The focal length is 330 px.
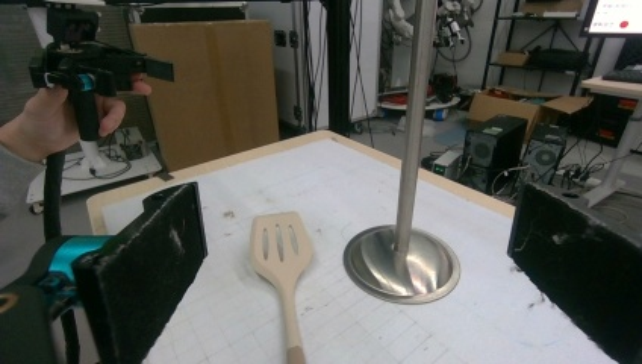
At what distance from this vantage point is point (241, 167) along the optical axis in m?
0.701

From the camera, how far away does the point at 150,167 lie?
2047mm

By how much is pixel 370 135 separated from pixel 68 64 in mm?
2380

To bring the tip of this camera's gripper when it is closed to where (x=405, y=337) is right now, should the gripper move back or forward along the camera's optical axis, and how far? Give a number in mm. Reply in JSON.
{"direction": "forward", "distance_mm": 217}

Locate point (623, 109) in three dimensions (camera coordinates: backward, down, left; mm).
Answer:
(-2149, -468, -1984)

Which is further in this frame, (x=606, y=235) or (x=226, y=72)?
(x=226, y=72)

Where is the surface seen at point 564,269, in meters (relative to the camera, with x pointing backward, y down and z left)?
(-0.068, 0.018, -0.051)

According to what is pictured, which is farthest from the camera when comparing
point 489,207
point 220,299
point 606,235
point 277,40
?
point 277,40

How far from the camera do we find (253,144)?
2.200 metres

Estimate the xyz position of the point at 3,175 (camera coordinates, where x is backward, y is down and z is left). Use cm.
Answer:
(-36.8, -0.7, 35.7)

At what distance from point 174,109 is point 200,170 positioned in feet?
4.492

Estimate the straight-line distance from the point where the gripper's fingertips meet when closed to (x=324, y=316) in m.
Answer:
0.280

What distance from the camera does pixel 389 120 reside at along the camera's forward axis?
293.7 centimetres

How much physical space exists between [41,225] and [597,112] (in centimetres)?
345.1

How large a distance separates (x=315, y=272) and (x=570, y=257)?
367 millimetres

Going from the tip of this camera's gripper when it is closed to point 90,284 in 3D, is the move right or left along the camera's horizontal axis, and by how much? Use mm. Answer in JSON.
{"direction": "left", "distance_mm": 49}

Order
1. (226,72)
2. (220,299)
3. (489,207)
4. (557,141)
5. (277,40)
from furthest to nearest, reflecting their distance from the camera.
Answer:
(277,40) > (226,72) > (557,141) > (489,207) > (220,299)

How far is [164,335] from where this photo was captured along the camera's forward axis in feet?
1.118

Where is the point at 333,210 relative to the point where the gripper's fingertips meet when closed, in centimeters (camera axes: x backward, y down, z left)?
(-43.0, 4.1, -1.2)

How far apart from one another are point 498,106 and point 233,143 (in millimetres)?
1897

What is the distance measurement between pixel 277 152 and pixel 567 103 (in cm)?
230.4

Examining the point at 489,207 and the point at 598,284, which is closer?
the point at 598,284

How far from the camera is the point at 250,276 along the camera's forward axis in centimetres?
41.3

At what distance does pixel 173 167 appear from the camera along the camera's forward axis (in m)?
2.016

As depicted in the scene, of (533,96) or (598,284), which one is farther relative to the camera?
(533,96)

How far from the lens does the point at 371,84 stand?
2567 mm

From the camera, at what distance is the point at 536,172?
5.260 feet
